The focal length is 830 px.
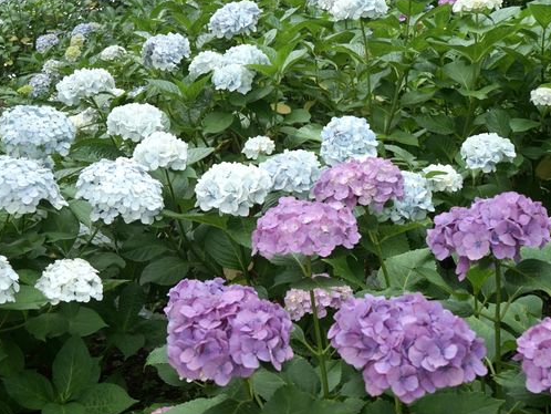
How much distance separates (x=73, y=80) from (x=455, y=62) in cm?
140

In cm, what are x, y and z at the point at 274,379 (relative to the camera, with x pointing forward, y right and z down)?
(165, 0, 34)

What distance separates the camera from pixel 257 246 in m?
1.68

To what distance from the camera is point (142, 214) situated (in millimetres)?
2239

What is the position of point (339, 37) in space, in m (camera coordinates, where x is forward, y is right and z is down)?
(3.30, 0.25, -0.68)

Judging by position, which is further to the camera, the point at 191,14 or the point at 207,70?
the point at 191,14

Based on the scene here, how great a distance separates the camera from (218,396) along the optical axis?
1609mm

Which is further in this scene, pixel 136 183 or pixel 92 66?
pixel 92 66

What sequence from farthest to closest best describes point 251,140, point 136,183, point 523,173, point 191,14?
point 191,14 → point 523,173 → point 251,140 → point 136,183

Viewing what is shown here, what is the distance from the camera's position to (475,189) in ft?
8.89

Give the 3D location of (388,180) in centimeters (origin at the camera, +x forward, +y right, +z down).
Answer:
(191, 26, -6)

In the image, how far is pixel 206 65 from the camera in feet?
9.78

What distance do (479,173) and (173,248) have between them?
105 centimetres

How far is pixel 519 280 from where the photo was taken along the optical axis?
66.7 inches

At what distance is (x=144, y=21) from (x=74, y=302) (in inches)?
88.9

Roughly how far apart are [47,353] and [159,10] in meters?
2.38

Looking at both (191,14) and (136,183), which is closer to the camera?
(136,183)

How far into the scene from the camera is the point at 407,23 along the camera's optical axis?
3.22m

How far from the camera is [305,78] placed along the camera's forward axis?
3.29 metres

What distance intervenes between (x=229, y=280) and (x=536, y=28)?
5.58ft

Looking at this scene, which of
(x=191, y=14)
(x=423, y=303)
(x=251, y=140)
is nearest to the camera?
(x=423, y=303)

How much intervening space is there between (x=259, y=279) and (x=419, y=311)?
47.4 inches

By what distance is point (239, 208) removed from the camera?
215 centimetres
